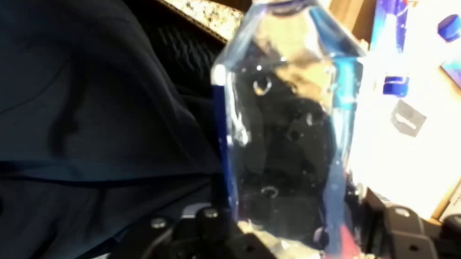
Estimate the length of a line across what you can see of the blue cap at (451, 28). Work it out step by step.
Real size ≈ 3.2 cm
Endpoints: (444, 18), (458, 38)
Size in the image = √((458 − 444)² + (38 − 18)²) = 24 px
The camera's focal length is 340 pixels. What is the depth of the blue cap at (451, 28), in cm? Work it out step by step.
Distance = focal length × real size ÷ size in the image = 340 × 3.2 ÷ 24 = 45.3 cm
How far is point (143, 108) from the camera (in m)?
0.32
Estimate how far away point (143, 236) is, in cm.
10.9
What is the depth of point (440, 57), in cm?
48.1
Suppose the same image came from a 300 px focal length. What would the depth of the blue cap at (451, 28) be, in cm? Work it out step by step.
Distance = focal length × real size ÷ size in the image = 300 × 3.2 ÷ 24 = 40.0 cm
